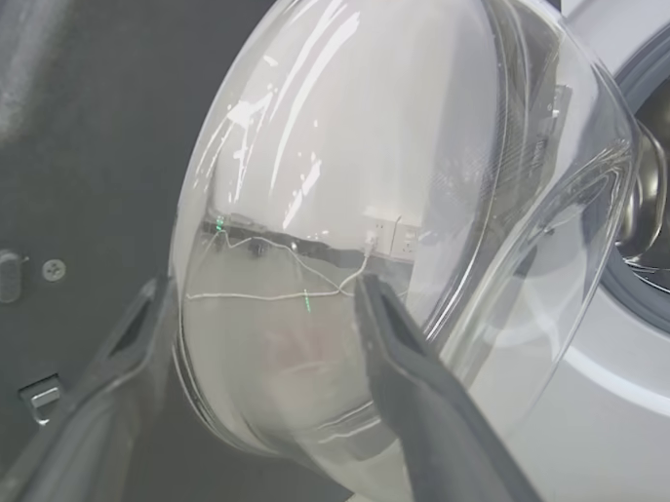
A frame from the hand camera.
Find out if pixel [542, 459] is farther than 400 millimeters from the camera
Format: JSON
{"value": true}

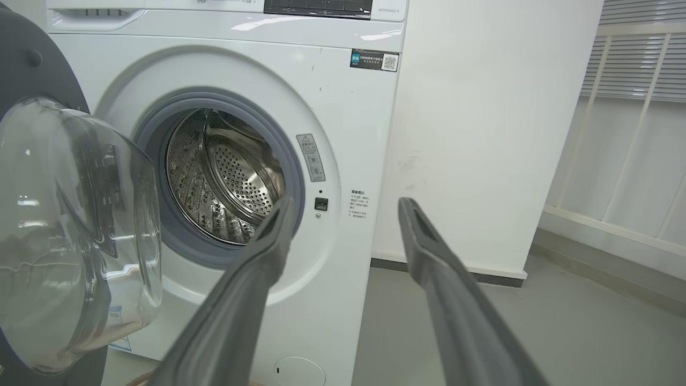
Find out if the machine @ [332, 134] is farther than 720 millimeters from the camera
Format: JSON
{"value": false}

